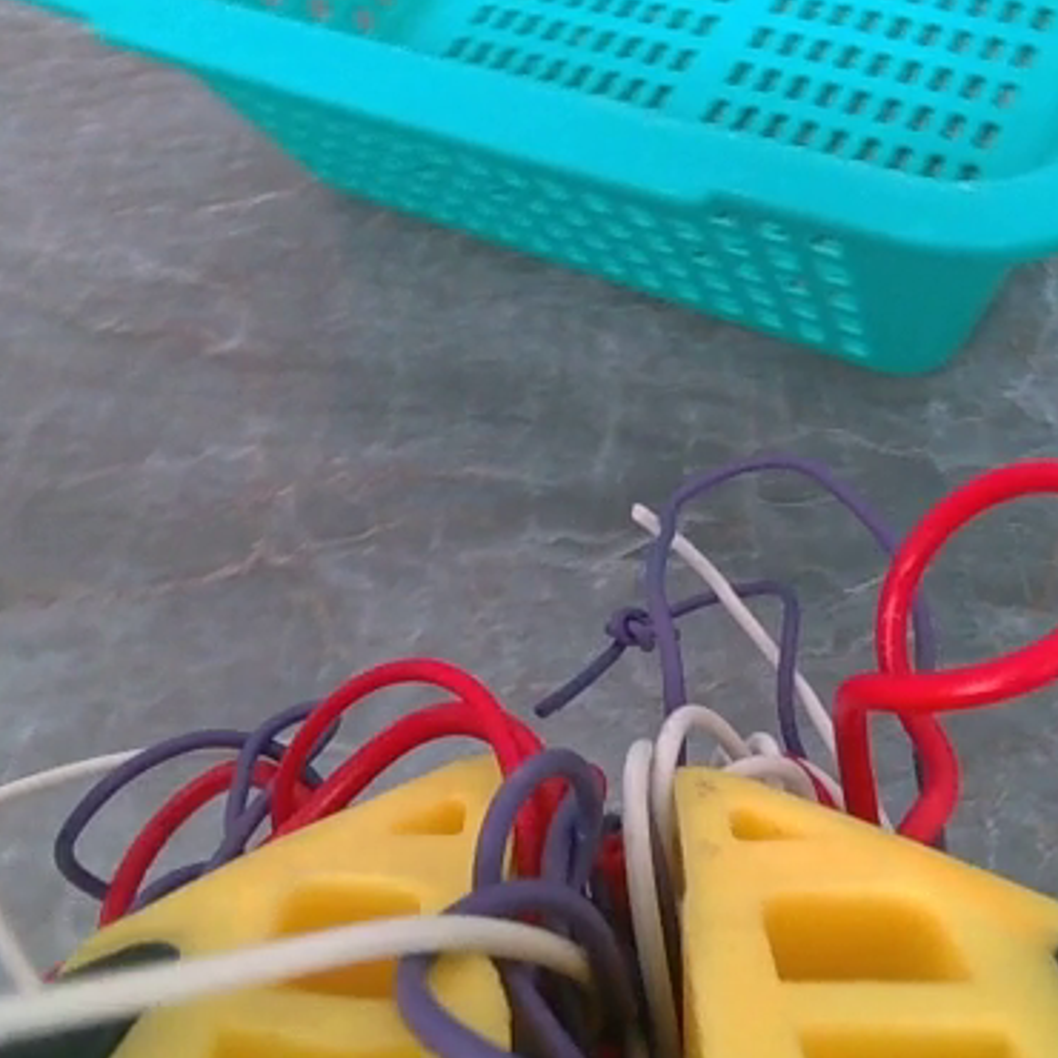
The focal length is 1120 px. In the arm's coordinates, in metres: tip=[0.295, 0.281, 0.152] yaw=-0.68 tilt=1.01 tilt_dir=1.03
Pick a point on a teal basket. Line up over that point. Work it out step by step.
Teal basket: at (790, 32)
Spot straight below the gripper: (619, 822)
Offset right in the image ≈ 0.023 m
Offset up in the image ≈ 0.241 m
Image right, in the arm's axes = (cos(yaw), sin(yaw)) = (cos(-0.68), sin(-0.68)) = (0.778, -0.629)
Image up, in the arm's axes = (-sin(yaw), cos(yaw)) = (0.629, 0.778)
Move = offset right × image right + offset up × image up = 0.023 × (0.778, -0.629) + 0.241 × (0.629, 0.778) = (0.169, 0.173) m
Goal = tip + move = (0.295, 0.281) + (0.169, 0.173) = (0.464, 0.454) m
Length of the move = √(0.169² + 0.173²) = 0.242 m
Lined up before moving (within 0.02 m)? 0.242 ≥ 0.02, so no
